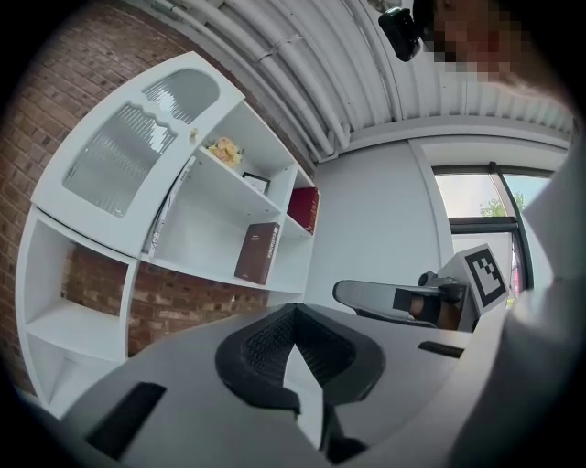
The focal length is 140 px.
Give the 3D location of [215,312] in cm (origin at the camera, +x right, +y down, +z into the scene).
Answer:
(-39.5, 39.5, 59.2)

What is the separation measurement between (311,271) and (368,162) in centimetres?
117.5

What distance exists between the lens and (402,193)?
35.23 inches

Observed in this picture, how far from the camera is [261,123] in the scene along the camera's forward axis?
50.7 cm

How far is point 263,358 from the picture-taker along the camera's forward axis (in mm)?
64

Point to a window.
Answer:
(485, 206)

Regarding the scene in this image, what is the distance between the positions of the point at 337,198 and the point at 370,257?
0.601 meters

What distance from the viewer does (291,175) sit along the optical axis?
66.9cm

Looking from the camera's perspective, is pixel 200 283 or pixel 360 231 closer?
pixel 200 283

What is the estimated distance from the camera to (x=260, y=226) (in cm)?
56.9

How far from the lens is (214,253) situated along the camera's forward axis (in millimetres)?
566

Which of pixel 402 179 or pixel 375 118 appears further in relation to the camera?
pixel 375 118

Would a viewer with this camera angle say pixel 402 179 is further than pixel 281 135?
No

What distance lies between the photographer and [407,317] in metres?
0.088

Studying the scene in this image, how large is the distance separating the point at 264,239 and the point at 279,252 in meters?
0.372

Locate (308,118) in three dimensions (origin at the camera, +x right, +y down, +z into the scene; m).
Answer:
(0.117, -0.951, 0.930)

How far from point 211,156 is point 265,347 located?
1.504ft

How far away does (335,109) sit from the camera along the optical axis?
3.573ft
